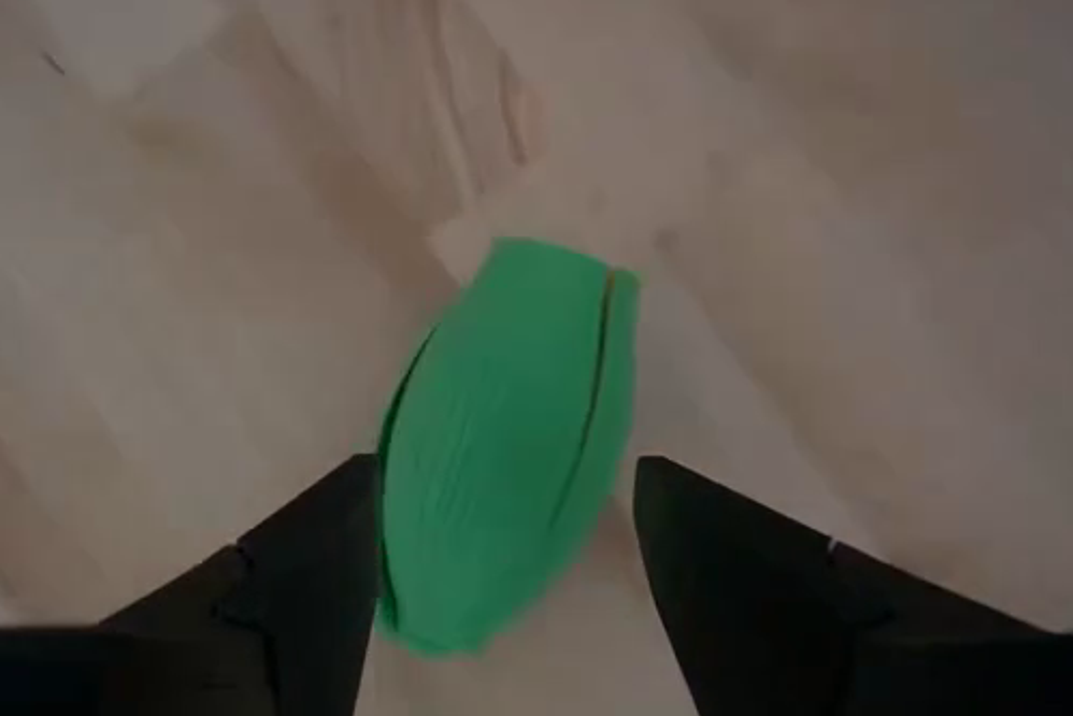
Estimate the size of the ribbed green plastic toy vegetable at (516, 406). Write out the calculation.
Real size ≈ 8.8 cm
Endpoints: (422, 649), (576, 254)
Size in pixels = √((576 - 422)² + (649 - 254)²) = 424 px
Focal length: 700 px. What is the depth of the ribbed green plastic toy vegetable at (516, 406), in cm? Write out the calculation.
Distance = focal length × real size / size in pixels = 700 × 8.8 / 424 = 14.5 cm
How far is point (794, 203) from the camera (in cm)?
18.2
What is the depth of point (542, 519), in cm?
13.9
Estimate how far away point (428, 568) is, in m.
0.14
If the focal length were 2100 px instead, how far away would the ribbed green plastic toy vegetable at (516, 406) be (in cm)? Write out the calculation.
Distance = focal length × real size / size in pixels = 2100 × 8.8 / 424 = 43.6 cm
